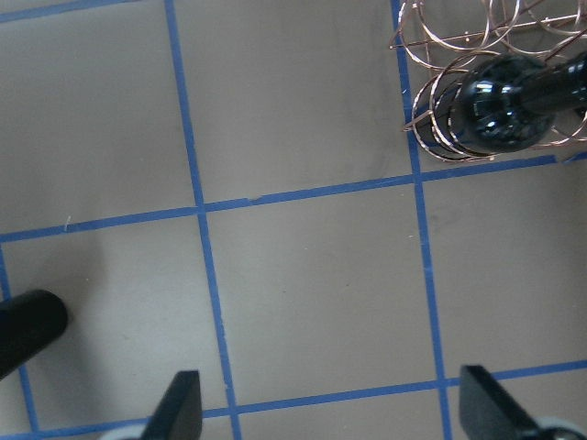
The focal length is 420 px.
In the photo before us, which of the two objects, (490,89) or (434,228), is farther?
(434,228)

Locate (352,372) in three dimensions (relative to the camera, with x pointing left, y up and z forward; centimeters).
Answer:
(-6.2, -18.0, 49.0)

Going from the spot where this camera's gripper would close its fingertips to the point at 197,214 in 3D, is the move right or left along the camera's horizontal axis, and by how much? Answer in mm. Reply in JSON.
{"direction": "left", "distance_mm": 125}

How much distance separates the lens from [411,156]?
46.8cm

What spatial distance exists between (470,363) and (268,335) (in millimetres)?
234

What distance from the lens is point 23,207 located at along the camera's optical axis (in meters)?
0.481

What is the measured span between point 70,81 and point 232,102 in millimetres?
182

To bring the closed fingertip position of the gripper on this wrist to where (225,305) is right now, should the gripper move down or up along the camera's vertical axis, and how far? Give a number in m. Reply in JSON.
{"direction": "down", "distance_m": 0.041}

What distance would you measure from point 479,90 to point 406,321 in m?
0.276

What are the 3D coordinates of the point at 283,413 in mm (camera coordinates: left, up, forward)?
(18, -230, 496)

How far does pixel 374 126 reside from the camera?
18.33 inches

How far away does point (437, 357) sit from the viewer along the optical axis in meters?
0.487

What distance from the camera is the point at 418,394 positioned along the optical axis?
1.609 ft

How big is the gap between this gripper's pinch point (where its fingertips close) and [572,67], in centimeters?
20.2

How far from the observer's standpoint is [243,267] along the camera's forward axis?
482 millimetres

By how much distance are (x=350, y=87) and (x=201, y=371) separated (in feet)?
1.198

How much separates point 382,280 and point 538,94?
275 mm

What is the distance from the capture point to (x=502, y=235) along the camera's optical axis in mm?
473

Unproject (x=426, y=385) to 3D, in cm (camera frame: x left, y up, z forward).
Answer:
(-14.8, -19.5, 48.9)

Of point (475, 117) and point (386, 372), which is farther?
point (386, 372)

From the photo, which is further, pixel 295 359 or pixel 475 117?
pixel 295 359

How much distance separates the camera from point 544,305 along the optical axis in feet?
1.571

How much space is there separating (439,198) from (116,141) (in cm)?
36.5

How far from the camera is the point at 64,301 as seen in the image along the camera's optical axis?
0.490 meters

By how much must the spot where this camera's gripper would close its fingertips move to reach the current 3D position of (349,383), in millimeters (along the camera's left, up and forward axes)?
(-48, -133, 332)
